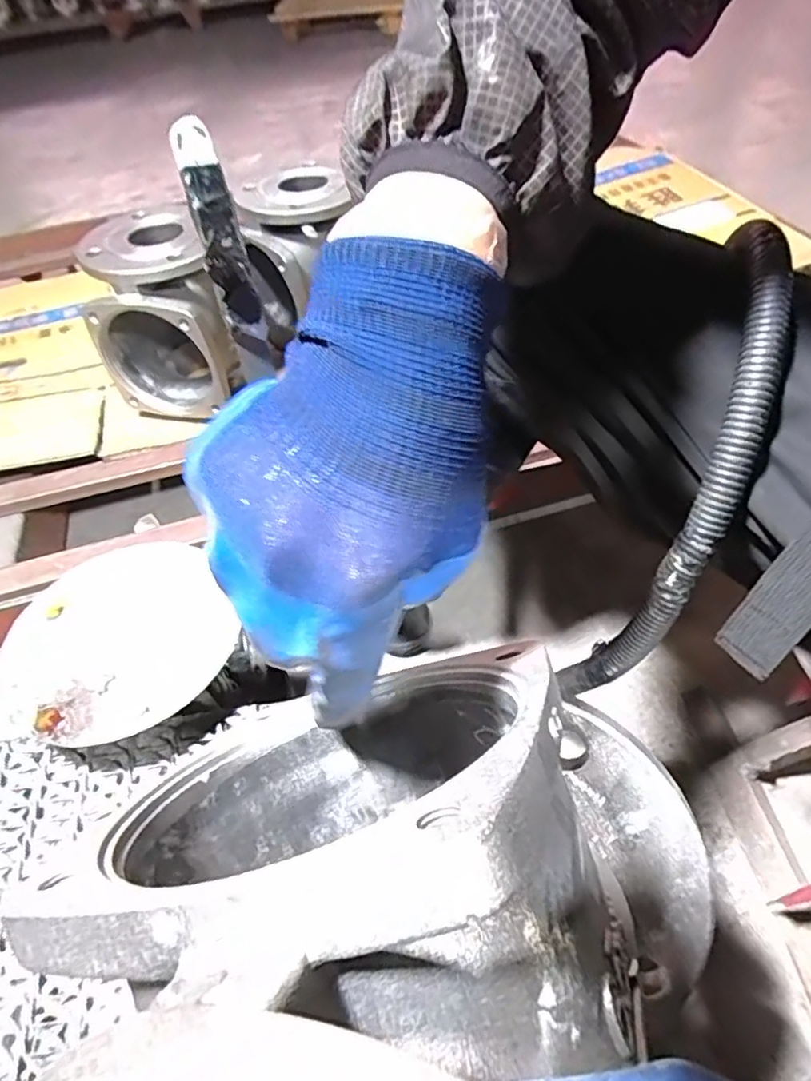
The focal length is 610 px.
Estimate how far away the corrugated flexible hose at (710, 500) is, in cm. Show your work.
Edges: (773, 223), (589, 691)
Physical size ≈ 29.7 cm
Apparent size = √((773 - 589)² + (691 - 223)²) = 503 px
Distance = focal length · physical size / apparent size = 610 · 29.7 / 503 = 36.0 cm
